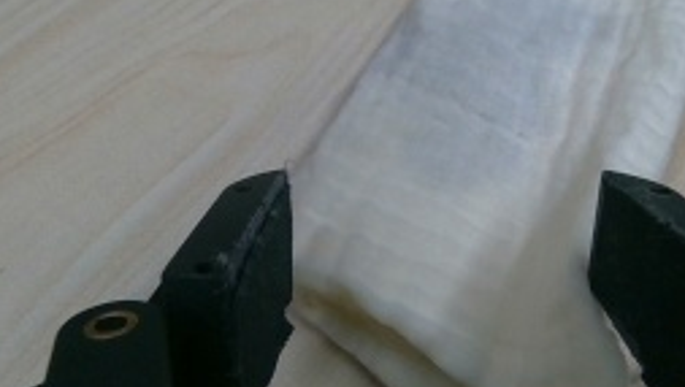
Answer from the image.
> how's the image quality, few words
Soft, slightly blurry and low-res
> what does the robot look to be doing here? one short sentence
It seems to be picking up or folding a pale cloth on a wooden surface.
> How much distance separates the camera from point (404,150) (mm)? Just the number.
136
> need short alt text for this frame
Black gripper jaws around a pale folded cloth
